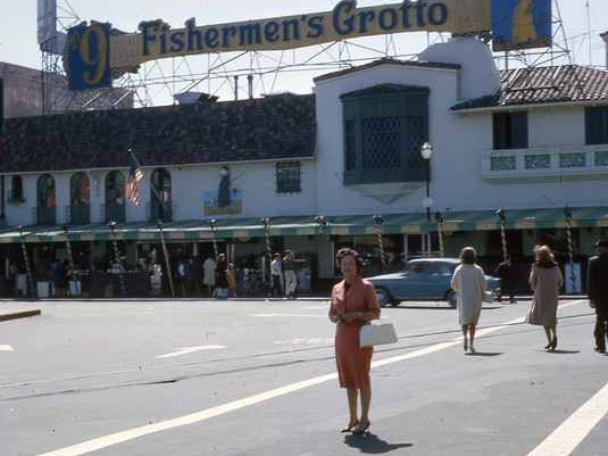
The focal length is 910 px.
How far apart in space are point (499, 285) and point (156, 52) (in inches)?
924

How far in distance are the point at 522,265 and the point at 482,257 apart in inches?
99.8

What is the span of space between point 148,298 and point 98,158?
8.87 metres

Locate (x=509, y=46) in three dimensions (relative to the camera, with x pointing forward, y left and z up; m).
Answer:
(37.91, -8.48, 7.51)

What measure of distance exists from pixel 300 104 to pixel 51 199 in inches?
501

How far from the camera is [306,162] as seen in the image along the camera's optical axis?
38.0 metres

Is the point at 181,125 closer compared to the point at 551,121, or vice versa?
the point at 551,121

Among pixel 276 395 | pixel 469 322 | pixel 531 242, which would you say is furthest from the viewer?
pixel 531 242

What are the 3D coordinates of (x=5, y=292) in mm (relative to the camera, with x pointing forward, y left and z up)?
(38471, 12826, -2781)

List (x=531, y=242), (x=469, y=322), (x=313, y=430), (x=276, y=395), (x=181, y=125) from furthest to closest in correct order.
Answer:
(x=181, y=125) → (x=531, y=242) → (x=469, y=322) → (x=276, y=395) → (x=313, y=430)

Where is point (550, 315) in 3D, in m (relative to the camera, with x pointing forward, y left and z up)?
(14.37, -3.85, -1.37)

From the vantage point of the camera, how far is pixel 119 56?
144 ft

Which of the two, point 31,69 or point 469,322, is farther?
point 31,69

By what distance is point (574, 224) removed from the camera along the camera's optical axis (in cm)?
3032

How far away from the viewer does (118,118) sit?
41.2 metres

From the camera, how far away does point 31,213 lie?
138 ft

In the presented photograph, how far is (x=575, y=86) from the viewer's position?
111 ft

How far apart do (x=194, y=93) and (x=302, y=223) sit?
36.6 feet

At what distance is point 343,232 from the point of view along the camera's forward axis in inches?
1320

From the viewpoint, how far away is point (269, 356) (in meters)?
14.6

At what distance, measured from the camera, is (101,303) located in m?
31.6

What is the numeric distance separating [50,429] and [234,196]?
99.9ft
